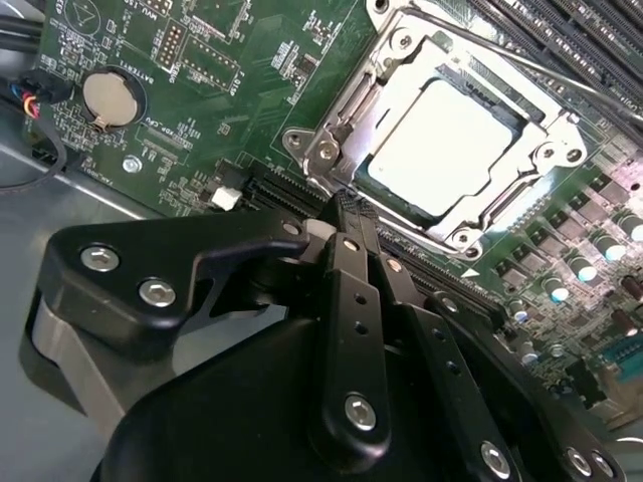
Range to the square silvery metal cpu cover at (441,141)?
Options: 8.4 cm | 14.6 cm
14.6 cm
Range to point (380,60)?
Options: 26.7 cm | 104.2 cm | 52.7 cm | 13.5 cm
13.5 cm
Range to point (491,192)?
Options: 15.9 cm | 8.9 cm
15.9 cm
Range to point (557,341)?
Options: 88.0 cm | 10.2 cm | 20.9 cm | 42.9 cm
20.9 cm
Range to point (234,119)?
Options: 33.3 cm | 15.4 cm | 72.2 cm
15.4 cm
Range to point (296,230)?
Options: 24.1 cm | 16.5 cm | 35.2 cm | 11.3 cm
11.3 cm
